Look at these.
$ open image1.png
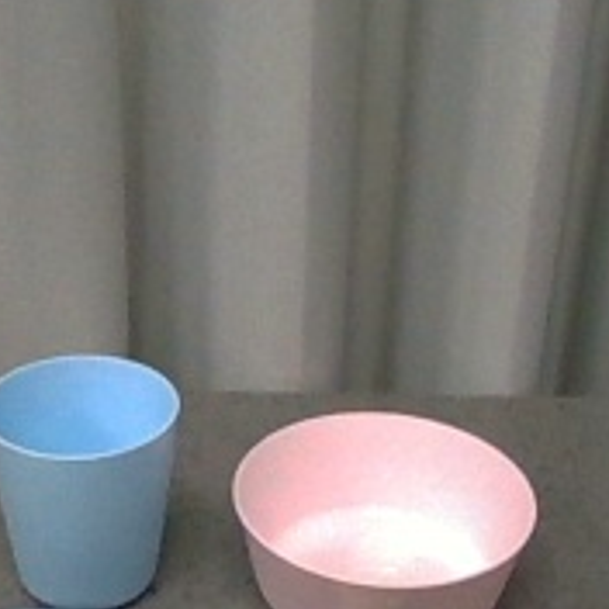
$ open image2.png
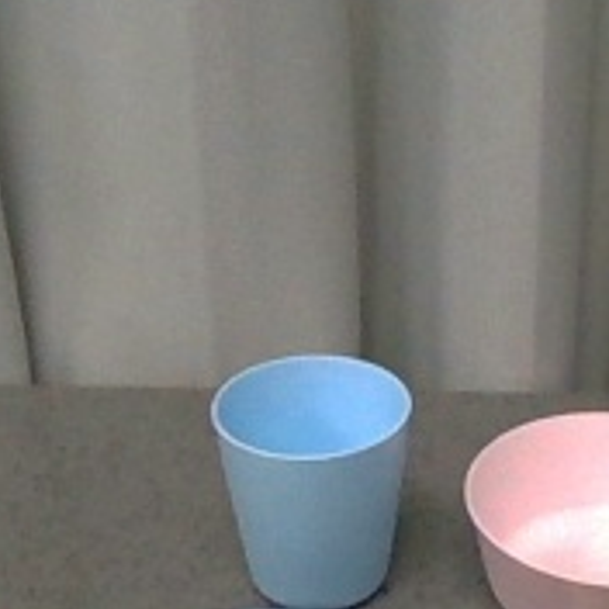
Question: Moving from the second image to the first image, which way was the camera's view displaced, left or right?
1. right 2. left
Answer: 1. right

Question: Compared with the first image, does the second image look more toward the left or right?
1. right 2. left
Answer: 2. left

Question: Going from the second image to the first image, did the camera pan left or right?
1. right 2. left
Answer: 1. right

